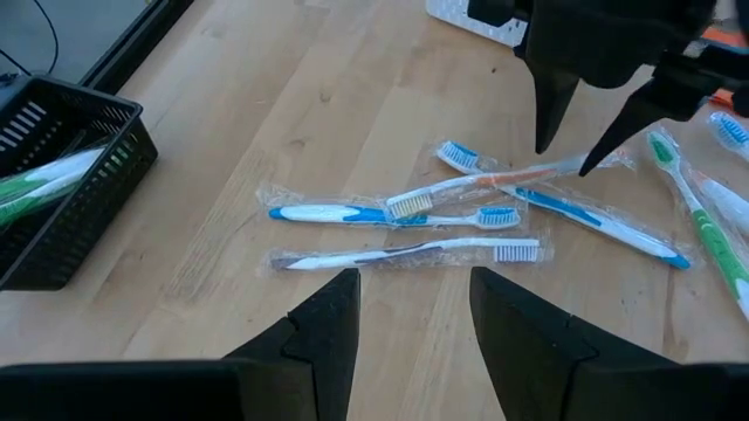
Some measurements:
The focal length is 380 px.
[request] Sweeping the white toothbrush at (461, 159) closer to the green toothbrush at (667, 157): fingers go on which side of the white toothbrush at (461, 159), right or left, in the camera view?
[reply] Left.
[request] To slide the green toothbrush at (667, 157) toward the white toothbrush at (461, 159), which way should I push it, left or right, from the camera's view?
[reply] Left.
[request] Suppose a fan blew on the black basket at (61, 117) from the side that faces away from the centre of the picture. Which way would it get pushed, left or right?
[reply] Right.
